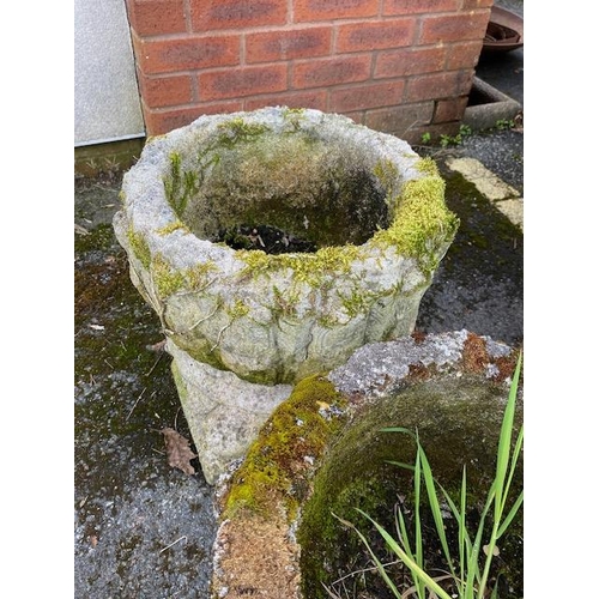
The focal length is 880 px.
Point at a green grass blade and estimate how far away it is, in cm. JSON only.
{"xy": [506, 441], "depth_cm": 86.8}
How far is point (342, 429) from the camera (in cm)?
89.8
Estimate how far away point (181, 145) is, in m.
1.18
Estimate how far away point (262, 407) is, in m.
1.17
